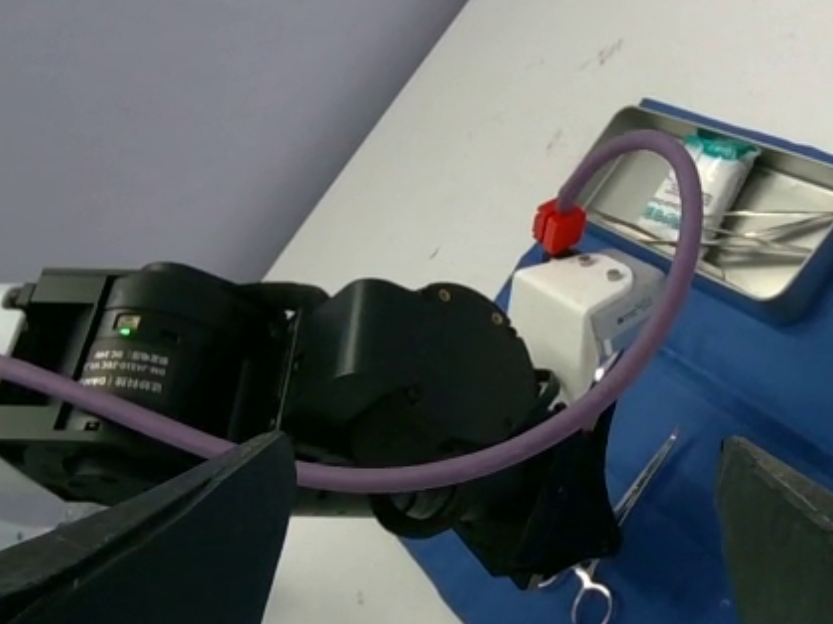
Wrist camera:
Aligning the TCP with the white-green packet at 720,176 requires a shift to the right.
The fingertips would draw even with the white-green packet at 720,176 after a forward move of 12 inches.
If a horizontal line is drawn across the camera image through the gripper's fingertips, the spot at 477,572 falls below it.
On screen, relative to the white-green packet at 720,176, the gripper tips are lower.
